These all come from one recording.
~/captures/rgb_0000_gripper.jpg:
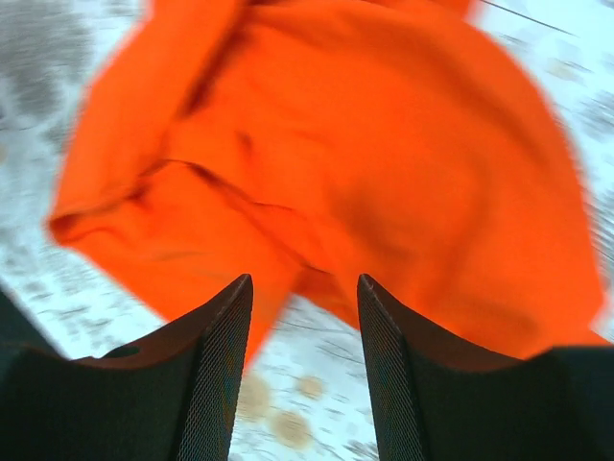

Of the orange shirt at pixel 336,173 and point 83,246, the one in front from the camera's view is the orange shirt at pixel 336,173.
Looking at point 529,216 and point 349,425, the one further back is point 349,425.
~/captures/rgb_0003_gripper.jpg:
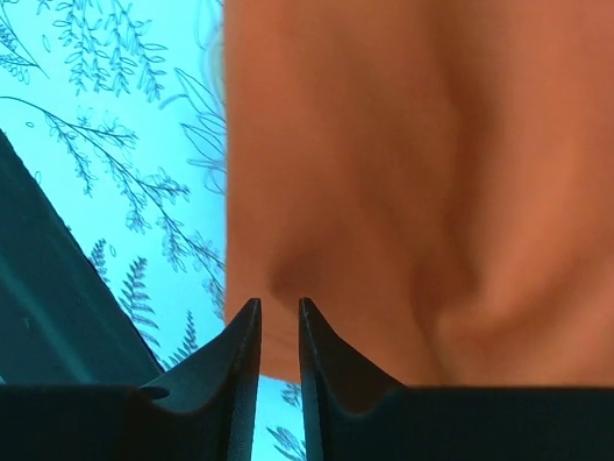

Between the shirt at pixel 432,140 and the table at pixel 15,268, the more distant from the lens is the table.
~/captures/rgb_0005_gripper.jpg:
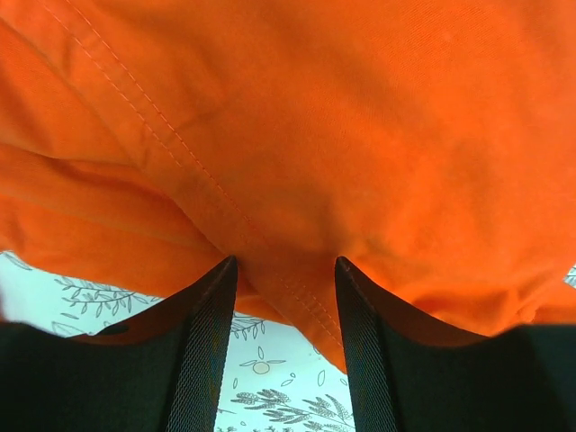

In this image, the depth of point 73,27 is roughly 4.0 in.
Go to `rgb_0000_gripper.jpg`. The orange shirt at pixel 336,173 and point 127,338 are 8.9 in apart.
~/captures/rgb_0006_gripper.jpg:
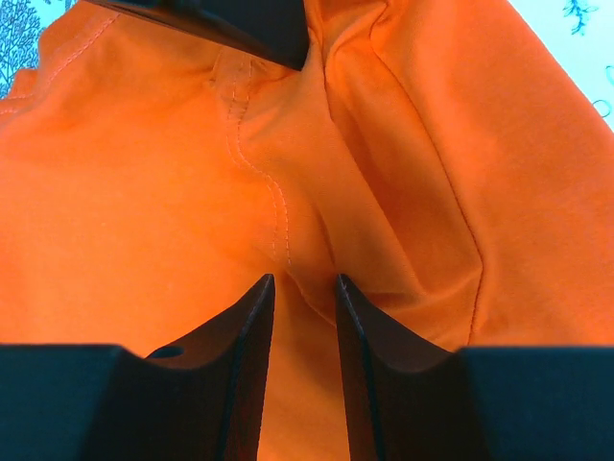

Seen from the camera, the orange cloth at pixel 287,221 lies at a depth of 6.2 in.
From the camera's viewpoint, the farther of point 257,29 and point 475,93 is point 475,93.
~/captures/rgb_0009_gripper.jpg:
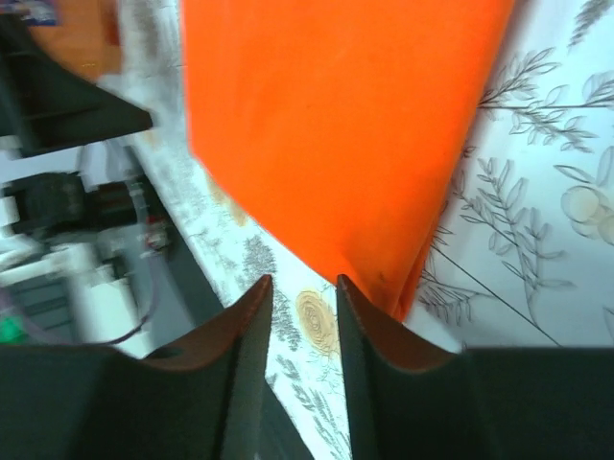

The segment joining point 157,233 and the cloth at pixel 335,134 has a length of 15.3 in.
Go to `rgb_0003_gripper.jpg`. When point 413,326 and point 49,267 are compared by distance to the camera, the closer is point 413,326.
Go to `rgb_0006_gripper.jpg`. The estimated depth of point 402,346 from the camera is 3.1 in.
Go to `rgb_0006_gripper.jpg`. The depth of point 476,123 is 5.4 in.
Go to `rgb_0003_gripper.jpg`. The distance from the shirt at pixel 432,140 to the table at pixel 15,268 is 7.8 in.
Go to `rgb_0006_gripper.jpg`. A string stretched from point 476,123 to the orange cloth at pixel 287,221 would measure 3.2 in.
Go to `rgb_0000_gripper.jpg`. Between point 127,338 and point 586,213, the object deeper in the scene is point 127,338.
